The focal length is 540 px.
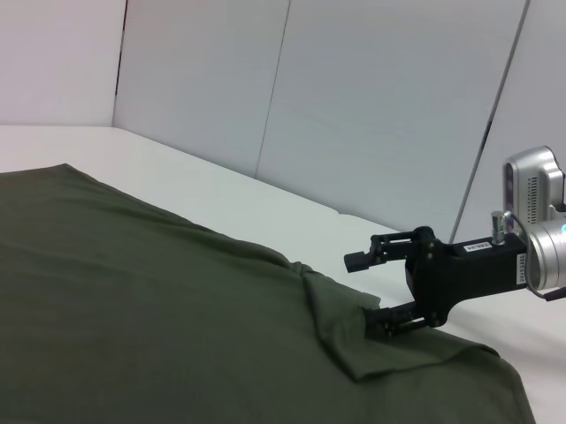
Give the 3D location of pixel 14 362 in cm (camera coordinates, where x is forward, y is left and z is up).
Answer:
(36.4, 17.6, -9.9)

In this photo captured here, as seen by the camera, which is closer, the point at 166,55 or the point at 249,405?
the point at 249,405

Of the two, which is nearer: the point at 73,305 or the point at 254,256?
the point at 73,305

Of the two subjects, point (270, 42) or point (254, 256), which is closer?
point (254, 256)

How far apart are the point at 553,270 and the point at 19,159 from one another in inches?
28.31

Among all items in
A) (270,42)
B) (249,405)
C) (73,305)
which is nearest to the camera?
(249,405)

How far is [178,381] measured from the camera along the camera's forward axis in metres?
0.382

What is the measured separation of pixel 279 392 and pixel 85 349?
145 mm

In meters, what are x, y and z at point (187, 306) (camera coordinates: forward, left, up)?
(0.488, 0.082, -0.083)

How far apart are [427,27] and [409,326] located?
1.663 ft

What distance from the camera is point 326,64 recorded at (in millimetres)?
909

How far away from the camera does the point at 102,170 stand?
0.851m

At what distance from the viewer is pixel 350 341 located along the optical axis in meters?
0.486

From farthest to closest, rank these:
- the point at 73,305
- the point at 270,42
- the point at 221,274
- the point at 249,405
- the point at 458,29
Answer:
the point at 270,42
the point at 458,29
the point at 221,274
the point at 73,305
the point at 249,405

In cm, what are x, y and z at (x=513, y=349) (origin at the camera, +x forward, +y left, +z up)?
(55.4, -24.0, -13.7)

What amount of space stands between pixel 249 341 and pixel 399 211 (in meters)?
0.504

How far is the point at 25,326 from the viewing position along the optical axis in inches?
16.02

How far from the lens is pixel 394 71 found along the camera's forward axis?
855 mm

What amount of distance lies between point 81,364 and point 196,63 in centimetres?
77.1

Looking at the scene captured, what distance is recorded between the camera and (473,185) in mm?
827

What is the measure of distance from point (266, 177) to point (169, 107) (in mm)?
261

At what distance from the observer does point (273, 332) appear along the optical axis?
1.559ft

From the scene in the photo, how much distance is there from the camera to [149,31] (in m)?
1.077
